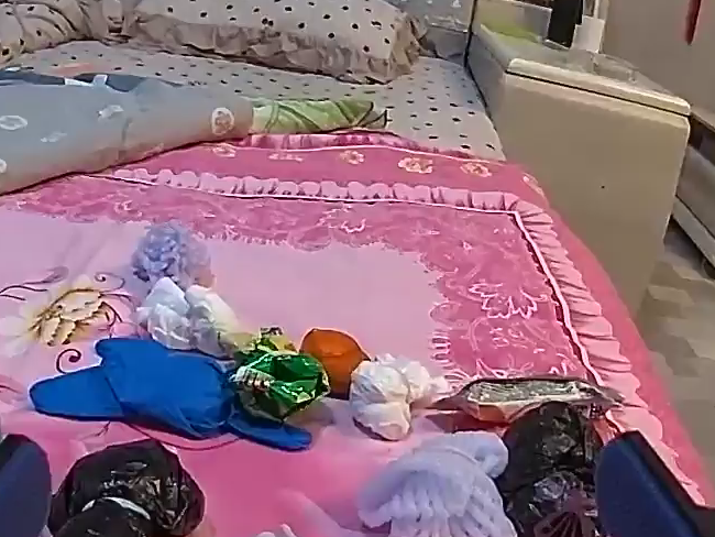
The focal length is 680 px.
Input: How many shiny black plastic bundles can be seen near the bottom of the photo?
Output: There are two black plastic bundles.
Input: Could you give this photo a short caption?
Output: Assorted bags, wrappers and soft items lie scattered on a pink floral bedspread.
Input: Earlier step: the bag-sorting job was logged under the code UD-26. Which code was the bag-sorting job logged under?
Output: UD-26
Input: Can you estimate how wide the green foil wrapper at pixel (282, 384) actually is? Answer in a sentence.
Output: The estimated width of the green foil wrapper at pixel (282, 384) is 5.3 centimeters.
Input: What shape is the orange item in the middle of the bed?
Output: It is roughly round, like a lumpy ball.
